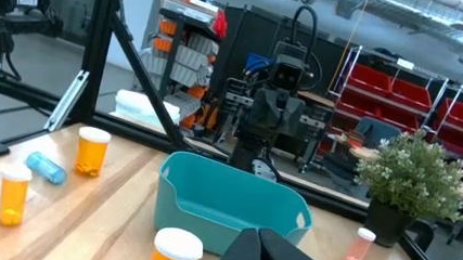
Sideways, where's the teal bin at column 216, row 200 compared to the fingertips?
20 millimetres left
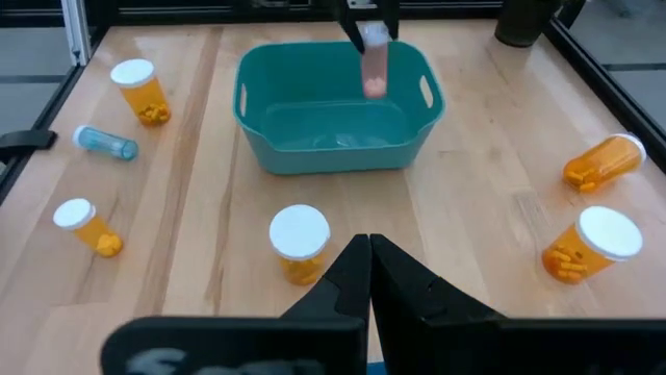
Sideways, where's the teal bin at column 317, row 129 compared to the fingertips?
32 millimetres left
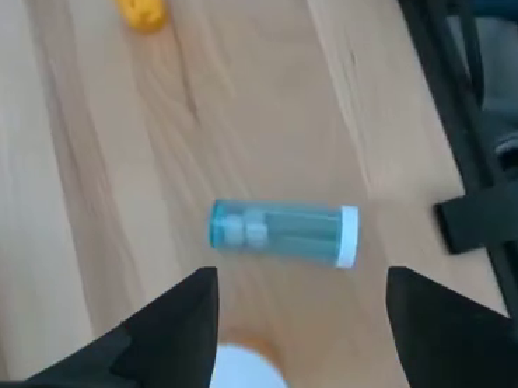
Sideways, where's the white cap at column 349, row 241 compared to the fingertips?
24 millimetres right
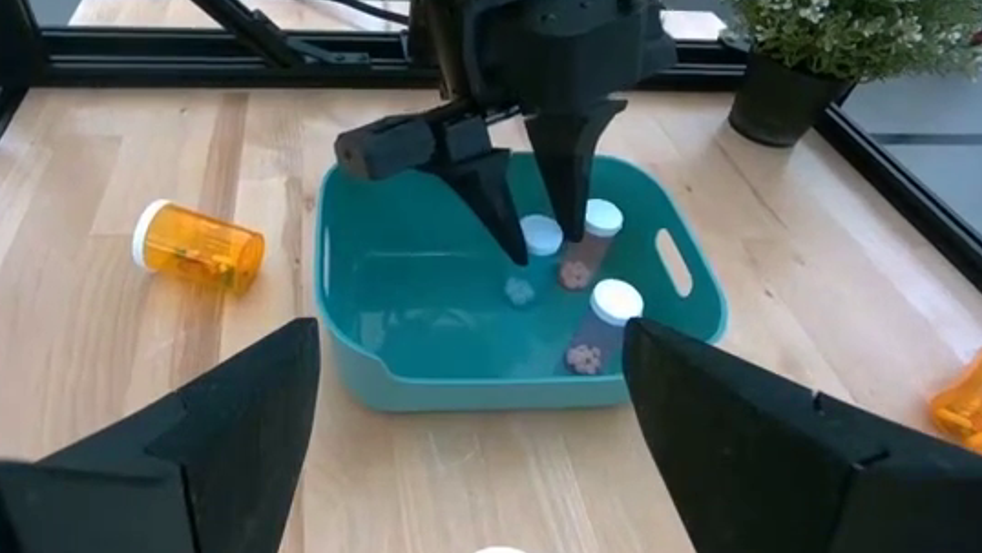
Sideways, where's the white round cap at column 603, row 216 compared to the fingertips?
102 millimetres right
